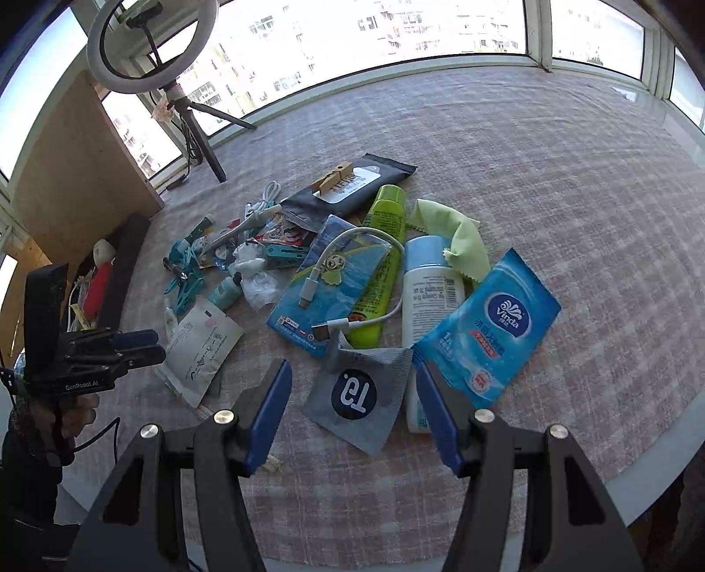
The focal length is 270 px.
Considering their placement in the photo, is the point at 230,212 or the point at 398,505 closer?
the point at 398,505

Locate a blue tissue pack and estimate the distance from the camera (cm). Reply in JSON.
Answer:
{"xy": [489, 326], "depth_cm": 16.8}

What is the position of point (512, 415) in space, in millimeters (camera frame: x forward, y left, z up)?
(153, -112, -86)

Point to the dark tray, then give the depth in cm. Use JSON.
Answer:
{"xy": [128, 264], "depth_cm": 37.6}

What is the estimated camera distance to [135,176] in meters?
0.39

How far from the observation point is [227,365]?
0.24 metres

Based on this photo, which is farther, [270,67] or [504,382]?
[270,67]

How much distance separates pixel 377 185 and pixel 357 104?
0.28 metres

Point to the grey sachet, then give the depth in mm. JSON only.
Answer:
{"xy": [361, 396], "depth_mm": 179}

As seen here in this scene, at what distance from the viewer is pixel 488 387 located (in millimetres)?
155

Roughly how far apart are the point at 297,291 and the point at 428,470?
171mm

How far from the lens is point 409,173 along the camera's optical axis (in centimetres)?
27.4

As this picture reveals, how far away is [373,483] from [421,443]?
46mm

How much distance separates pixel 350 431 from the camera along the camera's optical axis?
0.17 m

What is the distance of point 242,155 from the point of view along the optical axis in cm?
43.2

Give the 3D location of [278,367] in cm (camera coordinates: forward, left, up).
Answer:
(10.7, 3.1, -3.1)

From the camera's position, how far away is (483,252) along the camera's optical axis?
0.18m

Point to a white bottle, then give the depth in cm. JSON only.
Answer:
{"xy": [432, 291], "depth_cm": 18.3}

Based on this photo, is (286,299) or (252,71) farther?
(252,71)

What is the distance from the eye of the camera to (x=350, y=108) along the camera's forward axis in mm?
408

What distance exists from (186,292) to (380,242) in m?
0.24
